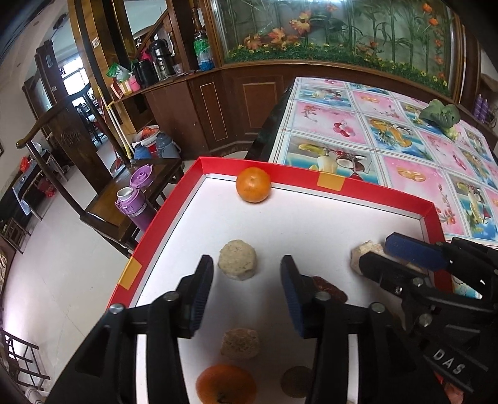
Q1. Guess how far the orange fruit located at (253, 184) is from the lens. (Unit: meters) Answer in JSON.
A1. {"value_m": 0.163}

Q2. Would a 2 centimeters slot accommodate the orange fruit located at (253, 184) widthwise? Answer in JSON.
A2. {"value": false}

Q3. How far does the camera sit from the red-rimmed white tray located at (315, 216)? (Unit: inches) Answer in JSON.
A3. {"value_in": 6.4}

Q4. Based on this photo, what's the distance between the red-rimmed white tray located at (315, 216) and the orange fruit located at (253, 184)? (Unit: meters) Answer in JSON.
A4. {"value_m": 0.062}

